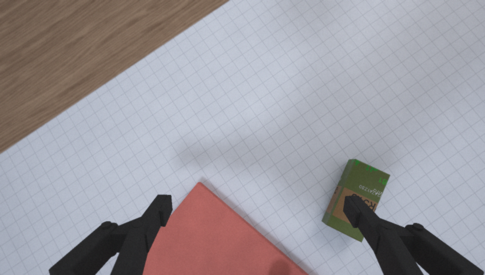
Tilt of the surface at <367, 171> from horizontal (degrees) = 0
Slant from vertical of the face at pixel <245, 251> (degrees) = 90
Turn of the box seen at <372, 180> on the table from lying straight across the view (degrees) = 64
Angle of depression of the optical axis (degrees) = 82
